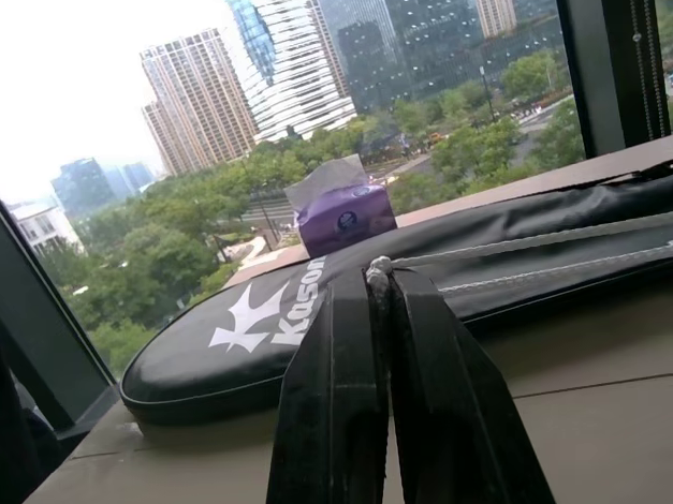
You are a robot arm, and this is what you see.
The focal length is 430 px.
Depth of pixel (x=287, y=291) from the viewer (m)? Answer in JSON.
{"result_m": 0.306}
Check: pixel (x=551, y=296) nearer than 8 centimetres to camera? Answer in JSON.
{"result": false}
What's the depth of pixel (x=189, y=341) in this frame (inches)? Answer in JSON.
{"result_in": 11.4}
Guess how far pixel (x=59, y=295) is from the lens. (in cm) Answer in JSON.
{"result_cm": 131.7}
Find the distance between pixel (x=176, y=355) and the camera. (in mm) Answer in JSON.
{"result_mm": 281}
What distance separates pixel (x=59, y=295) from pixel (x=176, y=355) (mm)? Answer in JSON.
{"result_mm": 1288}
